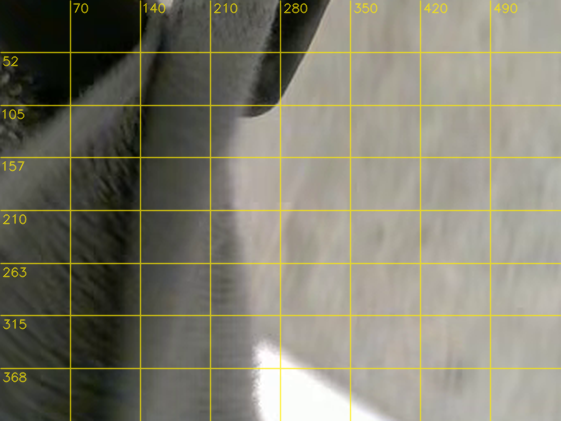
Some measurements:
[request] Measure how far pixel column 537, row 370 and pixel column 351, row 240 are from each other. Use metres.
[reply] 0.19
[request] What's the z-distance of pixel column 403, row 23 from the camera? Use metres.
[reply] 0.60
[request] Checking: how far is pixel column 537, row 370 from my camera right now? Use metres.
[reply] 0.55
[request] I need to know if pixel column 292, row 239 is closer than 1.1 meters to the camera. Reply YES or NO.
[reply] YES
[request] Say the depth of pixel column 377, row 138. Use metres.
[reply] 0.61
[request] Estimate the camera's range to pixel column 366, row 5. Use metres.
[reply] 0.61
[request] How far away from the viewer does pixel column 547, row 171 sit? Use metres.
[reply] 0.55
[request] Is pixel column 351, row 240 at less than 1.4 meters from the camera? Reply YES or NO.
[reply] YES
